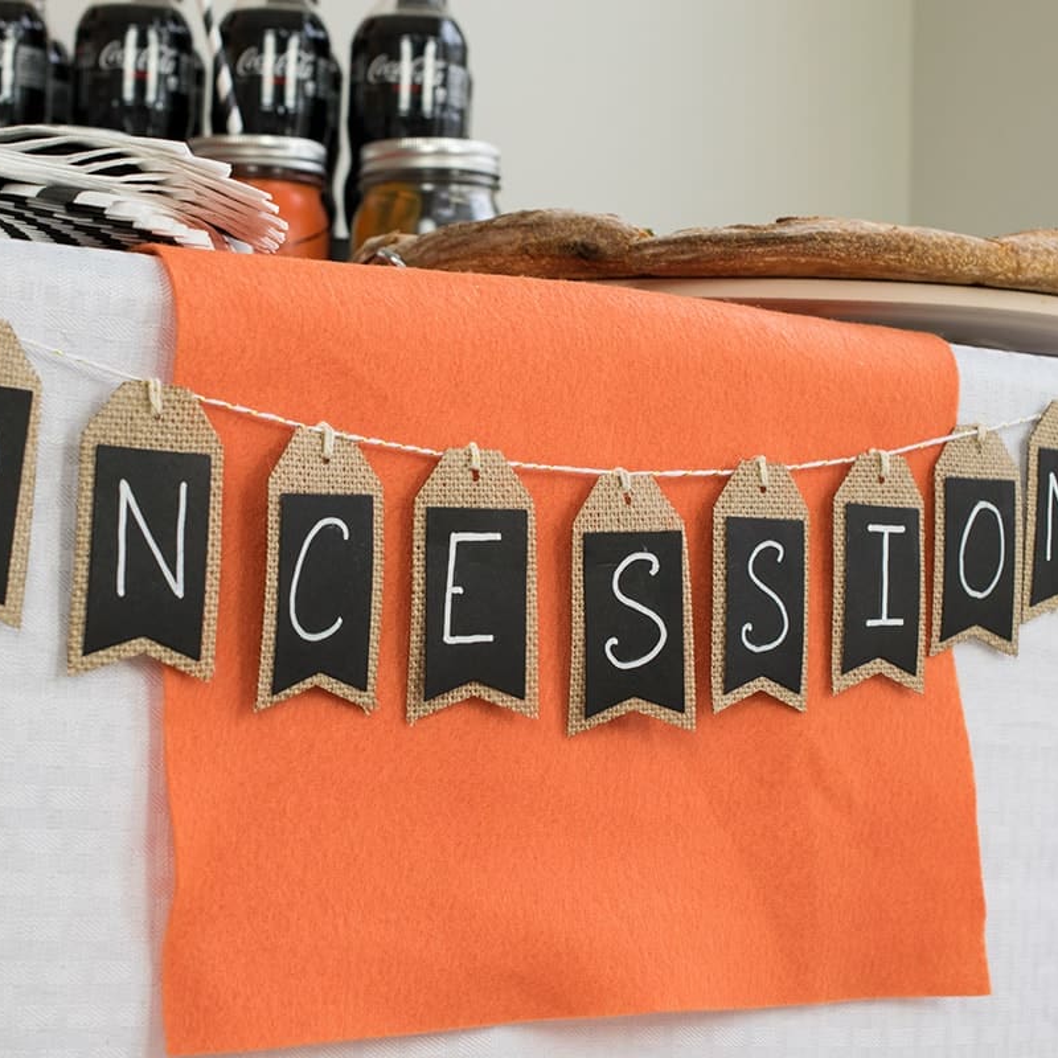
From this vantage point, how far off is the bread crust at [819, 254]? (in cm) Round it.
Roughly 100 cm.

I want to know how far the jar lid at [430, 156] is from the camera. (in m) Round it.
Roughly 1.32 m.

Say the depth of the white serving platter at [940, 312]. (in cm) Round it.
Roughly 104 cm.

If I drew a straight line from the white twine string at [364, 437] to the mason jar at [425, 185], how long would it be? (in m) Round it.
Roughly 0.45 m.

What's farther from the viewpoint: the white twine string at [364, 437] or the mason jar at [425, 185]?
The mason jar.

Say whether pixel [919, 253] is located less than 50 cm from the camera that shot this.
No.

